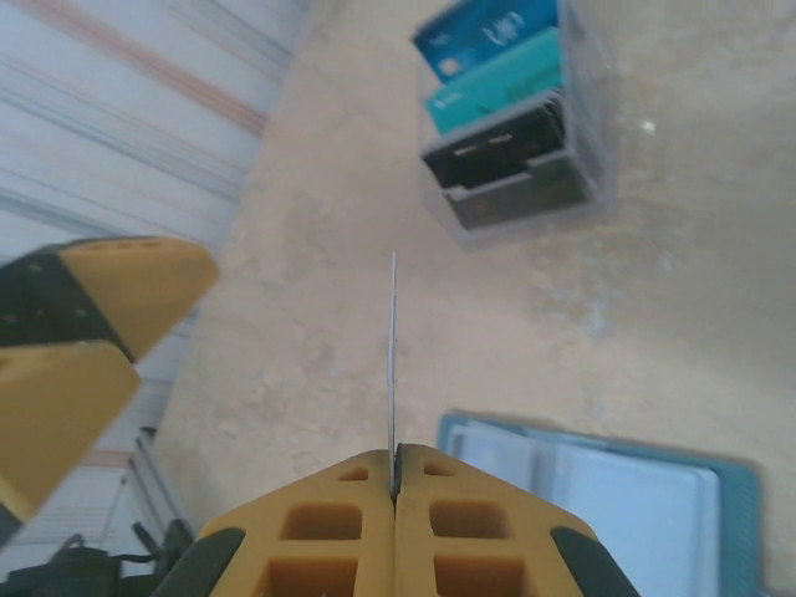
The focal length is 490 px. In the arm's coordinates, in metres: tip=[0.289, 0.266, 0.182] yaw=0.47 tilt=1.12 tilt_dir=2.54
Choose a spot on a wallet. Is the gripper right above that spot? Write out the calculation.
Wallet: pixel (622, 490)
Spot straight below the gripper: (683, 504)
Offset right in the image ~ -0.024 m
Offset up in the image ~ 0.006 m
Image right, in the arm's axes = (cos(yaw), sin(yaw)) = (cos(0.47), sin(0.47)) = (0.892, 0.453)
Image up, in the arm's axes = (-sin(yaw), cos(yaw)) = (-0.453, 0.892)
Move = offset right * image right + offset up * image up = -0.024 * (0.892, 0.453) + 0.006 * (-0.453, 0.892) = (-0.024, -0.006) m
Goal = tip + move = (0.289, 0.266) + (-0.024, -0.006) = (0.265, 0.260) m
Length of the move = sqrt((-0.024)**2 + (-0.006)**2) = 0.025 m
Lined up (within 0.02 m)? 0.025 >= 0.02, so no
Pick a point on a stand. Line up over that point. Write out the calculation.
Stand: pixel (518, 118)
Spot straight below the gripper: (683, 504)
Offset right in the image ~ -0.022 m
Offset up in the image ~ 0.185 m
Image right, in the arm's axes = (cos(yaw), sin(yaw)) = (cos(0.47), sin(0.47)) = (0.892, 0.453)
Image up, in the arm's axes = (-sin(yaw), cos(yaw)) = (-0.453, 0.892)
Move = offset right * image right + offset up * image up = -0.022 * (0.892, 0.453) + 0.185 * (-0.453, 0.892) = (-0.103, 0.155) m
Goal = tip + move = (0.289, 0.266) + (-0.103, 0.155) = (0.186, 0.421) m
Length of the move = sqrt((-0.103)**2 + 0.155**2) = 0.186 m
Lined up to begin with (within 0.02 m)? 0.186 >= 0.02, so no
